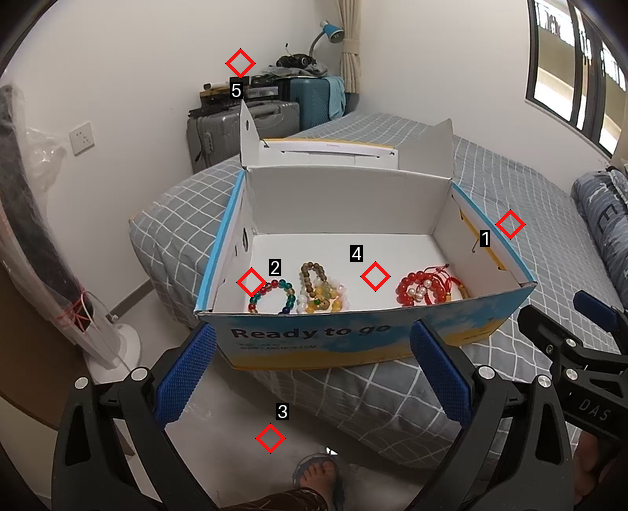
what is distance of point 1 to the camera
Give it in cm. ~51.3 cm.
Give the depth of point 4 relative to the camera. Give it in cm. ~33.7 cm.
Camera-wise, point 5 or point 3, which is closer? Point 3.
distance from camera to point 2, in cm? ~32.0 cm.
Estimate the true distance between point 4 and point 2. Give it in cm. ~17.3 cm.
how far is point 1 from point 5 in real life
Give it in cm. ~122.8 cm.
